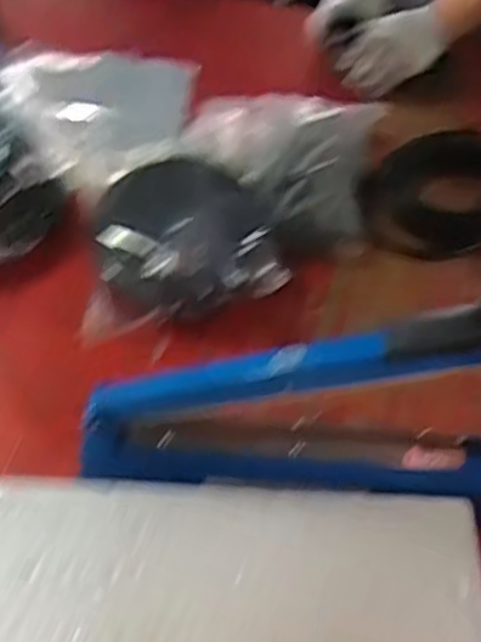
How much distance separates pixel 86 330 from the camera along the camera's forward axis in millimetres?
872

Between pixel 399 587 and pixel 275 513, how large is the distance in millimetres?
120

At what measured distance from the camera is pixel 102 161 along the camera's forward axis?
107.6 centimetres

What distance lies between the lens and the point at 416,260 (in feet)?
3.161

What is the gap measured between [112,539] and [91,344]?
12.21 inches

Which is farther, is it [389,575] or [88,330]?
[88,330]

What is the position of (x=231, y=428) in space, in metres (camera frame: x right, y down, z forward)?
(-0.008, 0.097, 0.665)

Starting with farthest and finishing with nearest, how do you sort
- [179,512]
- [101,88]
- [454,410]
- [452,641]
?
[101,88], [454,410], [179,512], [452,641]

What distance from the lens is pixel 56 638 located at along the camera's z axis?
0.546 metres

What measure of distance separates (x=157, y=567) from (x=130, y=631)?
0.177ft

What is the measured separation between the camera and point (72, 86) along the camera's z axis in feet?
3.993

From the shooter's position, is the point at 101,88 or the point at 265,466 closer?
the point at 265,466

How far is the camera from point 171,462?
66.8 cm

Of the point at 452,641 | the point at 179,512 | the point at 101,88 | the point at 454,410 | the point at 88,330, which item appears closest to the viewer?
the point at 452,641

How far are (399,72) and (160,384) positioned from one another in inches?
32.83

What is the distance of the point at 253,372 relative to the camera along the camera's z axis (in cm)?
61.5

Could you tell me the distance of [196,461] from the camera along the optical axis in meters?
0.668

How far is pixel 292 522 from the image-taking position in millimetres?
613

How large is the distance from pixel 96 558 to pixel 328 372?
23.9 cm

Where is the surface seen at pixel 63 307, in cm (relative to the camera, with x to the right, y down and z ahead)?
(-19.7, -1.3, 87.0)

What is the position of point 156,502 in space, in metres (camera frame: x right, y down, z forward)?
(-0.072, 0.154, 0.628)

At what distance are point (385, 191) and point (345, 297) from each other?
0.160m

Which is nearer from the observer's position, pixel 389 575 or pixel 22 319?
pixel 389 575
